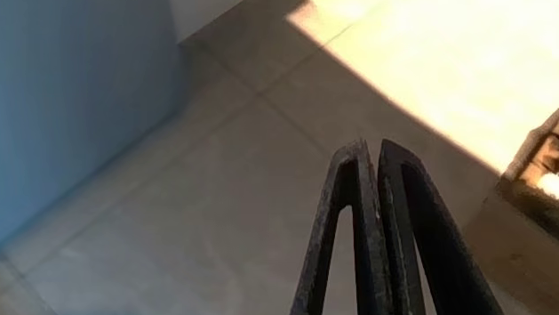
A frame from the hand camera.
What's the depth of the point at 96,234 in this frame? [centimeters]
Approx. 119.9 centimeters

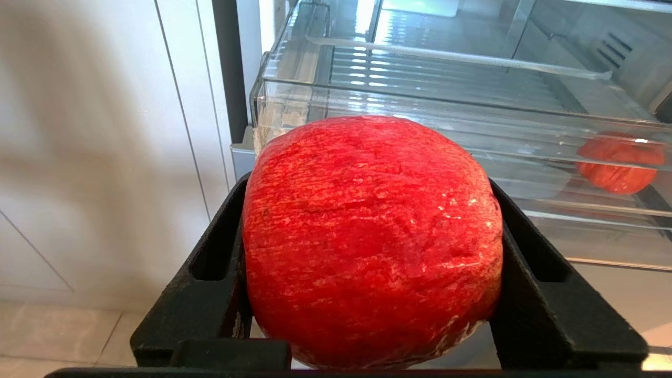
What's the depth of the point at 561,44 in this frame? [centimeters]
Approx. 55.0 centimeters

